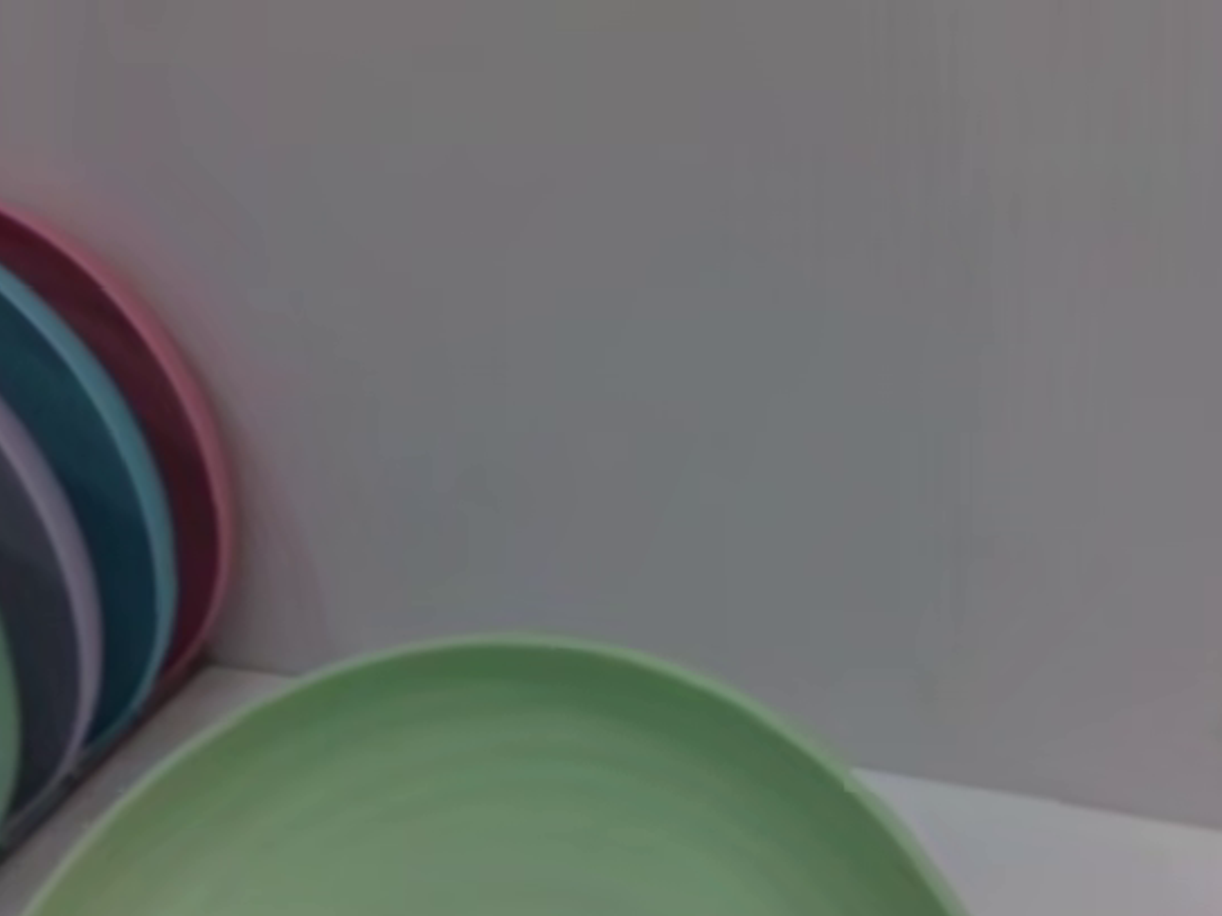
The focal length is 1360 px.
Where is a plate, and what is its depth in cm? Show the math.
Position in the image: (41, 370)
Edge pixels: (30, 292), (148, 694)
Apparent size = √((148 − 30)² + (694 − 292)²) = 419 px
Real size ≈ 12.8 cm
Distance = focal length × real size ÷ apparent size = 1360 × 12.8 ÷ 419 = 41.5 cm
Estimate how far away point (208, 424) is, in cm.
44.3
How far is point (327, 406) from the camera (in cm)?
44.2
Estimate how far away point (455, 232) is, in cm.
39.5
